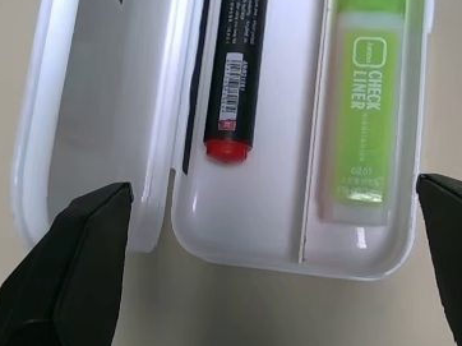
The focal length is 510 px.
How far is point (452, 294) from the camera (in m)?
0.106
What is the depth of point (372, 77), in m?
0.181
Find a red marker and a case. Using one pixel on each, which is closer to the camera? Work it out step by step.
Red marker: at (241, 23), depth ≈ 18.9 cm
Case: at (114, 111), depth ≈ 14.6 cm
Compare the depths: 14.6 < 18.9
Answer: case
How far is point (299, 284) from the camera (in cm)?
18.3
